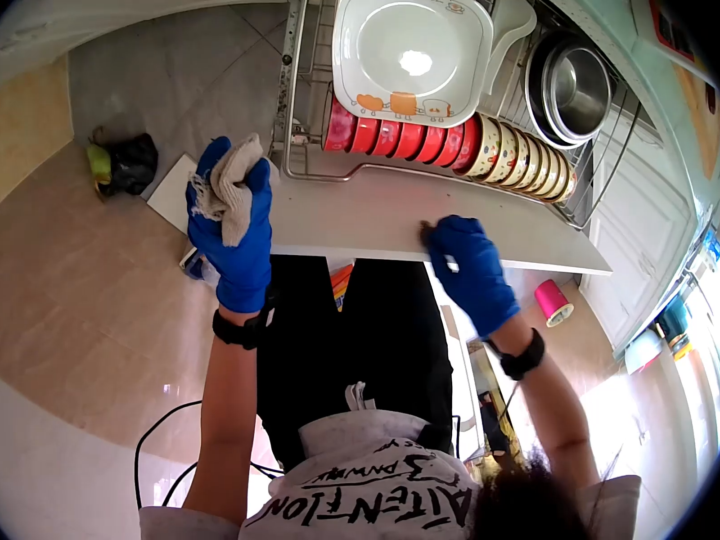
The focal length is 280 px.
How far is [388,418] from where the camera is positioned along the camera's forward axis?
312 mm

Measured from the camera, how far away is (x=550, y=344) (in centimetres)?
171.2

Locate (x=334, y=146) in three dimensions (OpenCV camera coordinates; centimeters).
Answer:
(-3.3, -17.4, 36.1)

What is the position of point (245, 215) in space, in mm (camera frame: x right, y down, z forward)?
(-83, -40, 186)

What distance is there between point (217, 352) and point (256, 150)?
21.3 cm

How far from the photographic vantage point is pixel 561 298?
1686 millimetres

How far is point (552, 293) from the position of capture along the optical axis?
1710 mm

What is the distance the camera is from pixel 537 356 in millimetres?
233

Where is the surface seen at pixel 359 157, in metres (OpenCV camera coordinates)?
(0.001, -0.180, 0.420)

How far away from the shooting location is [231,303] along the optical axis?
0.819 feet

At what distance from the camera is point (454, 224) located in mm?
288

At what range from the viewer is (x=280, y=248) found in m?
0.306

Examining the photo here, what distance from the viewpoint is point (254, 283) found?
24.8cm

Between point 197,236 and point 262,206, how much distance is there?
6.0 cm
